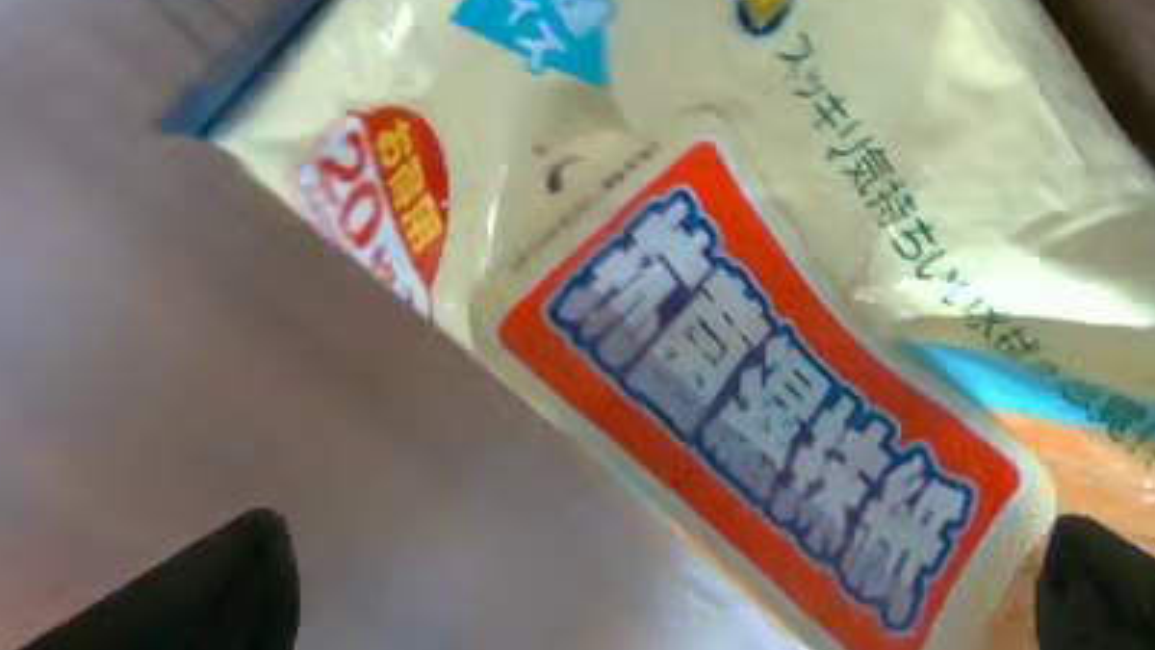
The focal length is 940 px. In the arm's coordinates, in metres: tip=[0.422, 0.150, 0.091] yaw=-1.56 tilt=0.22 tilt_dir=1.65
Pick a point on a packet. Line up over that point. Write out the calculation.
Packet: pixel (680, 117)
Where the gripper would land: (742, 296)
Offset right in the picture ≈ -0.012 m
Offset up in the picture ≈ 0.025 m
Picture right, in the arm's axes = (cos(yaw), sin(yaw)) = (cos(-1.56), sin(-1.56)) = (0.011, -1.000)
Picture up, in the arm's axes = (-sin(yaw), cos(yaw)) = (1.000, 0.011)
Move = offset right × picture right + offset up × picture up = -0.012 × (0.011, -1.000) + 0.025 × (1.000, 0.011) = (0.025, 0.012) m
Goal = tip + move = (0.422, 0.150) + (0.025, 0.012) = (0.447, 0.162) m
Length of the move = √(0.025² + 0.012²) = 0.028 m
Already lined up (within 0.02 m)? 0.028 ≥ 0.02, so no
